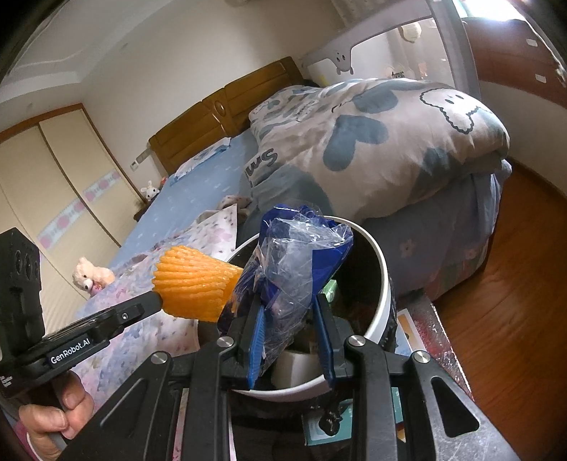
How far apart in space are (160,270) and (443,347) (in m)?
0.549

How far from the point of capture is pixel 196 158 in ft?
6.601

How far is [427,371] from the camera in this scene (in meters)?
0.051

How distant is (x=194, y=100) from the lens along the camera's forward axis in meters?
1.927

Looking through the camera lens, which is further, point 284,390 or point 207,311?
point 207,311

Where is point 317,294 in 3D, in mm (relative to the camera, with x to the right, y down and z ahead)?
(17, 32, 108)

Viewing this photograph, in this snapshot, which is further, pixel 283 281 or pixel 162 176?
pixel 162 176

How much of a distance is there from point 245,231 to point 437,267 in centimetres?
47.2

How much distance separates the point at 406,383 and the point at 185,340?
0.800ft

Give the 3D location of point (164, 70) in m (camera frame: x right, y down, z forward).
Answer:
(-1.293, -1.754, 1.671)

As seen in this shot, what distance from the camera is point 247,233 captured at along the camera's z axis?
46.9 cm

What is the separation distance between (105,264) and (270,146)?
2.039 metres

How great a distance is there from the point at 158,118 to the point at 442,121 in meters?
2.605

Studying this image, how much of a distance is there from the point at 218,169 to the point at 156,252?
2.896 ft

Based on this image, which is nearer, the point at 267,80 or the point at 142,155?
the point at 267,80

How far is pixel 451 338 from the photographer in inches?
19.05

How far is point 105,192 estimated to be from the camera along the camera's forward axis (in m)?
1.848

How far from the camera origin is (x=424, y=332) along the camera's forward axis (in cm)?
39.5

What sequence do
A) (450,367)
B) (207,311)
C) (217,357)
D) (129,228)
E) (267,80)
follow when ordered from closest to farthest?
(217,357)
(207,311)
(450,367)
(267,80)
(129,228)

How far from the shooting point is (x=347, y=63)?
37.86 inches

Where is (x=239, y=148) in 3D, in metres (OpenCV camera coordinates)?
(-0.322, -0.597, 1.509)

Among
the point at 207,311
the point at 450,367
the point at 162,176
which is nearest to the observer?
the point at 207,311

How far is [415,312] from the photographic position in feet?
1.464
